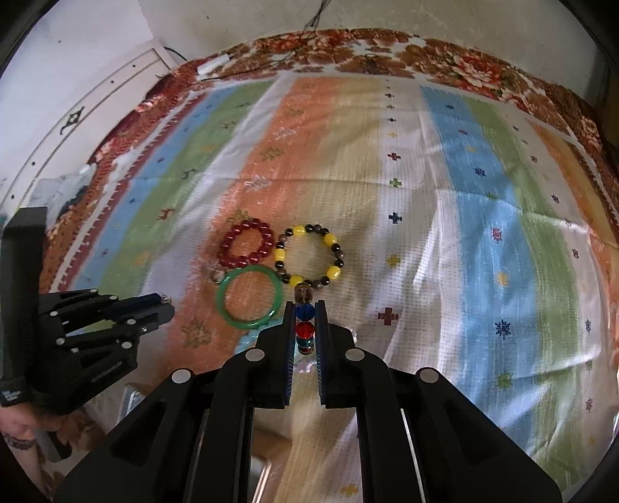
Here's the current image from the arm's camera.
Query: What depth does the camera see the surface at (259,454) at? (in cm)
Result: approximately 15.5 cm
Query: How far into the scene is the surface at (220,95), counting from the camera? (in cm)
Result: approximately 54.1 cm
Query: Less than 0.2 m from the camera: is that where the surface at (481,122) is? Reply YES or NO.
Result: NO
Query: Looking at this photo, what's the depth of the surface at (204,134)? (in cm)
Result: approximately 43.1 cm
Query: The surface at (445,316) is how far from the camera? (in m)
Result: approximately 0.200 m
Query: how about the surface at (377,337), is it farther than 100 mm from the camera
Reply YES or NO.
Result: YES
